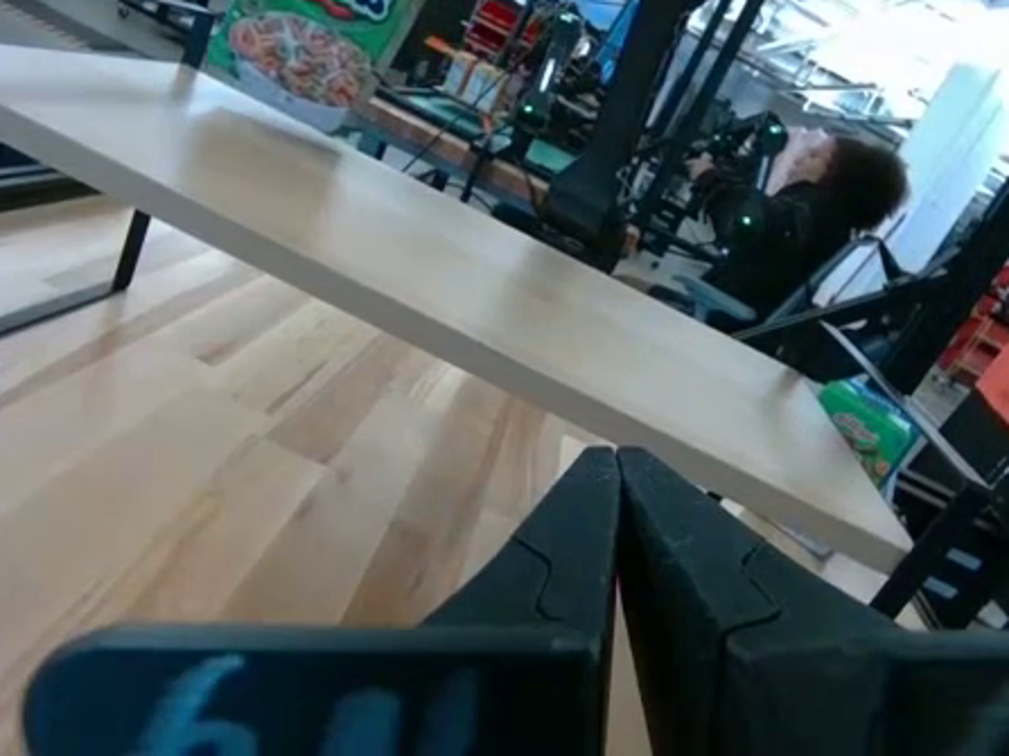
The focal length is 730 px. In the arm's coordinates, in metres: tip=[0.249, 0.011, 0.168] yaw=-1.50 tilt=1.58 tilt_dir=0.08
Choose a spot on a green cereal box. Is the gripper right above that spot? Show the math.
Green cereal box: at (321, 12)
Spot straight below the gripper: below the image
Offset right in the image: about -0.155 m
Offset up in the image: about 0.291 m
Image right, in the arm's axes = (cos(yaw), sin(yaw)) = (cos(-1.50), sin(-1.50)) = (0.071, -0.997)
Image up, in the arm's axes = (-sin(yaw), cos(yaw)) = (0.997, 0.071)
Move = offset right * image right + offset up * image up = -0.155 * (0.071, -0.997) + 0.291 * (0.997, 0.071) = (0.279, 0.175) m
Goal = tip + move = (0.249, 0.011) + (0.279, 0.175) = (0.528, 0.186) m
Distance to move = sqrt(0.279^2 + 0.175^2) = 0.329 m
Lined up (within 0.02 m)? 0.329 >= 0.02, so no
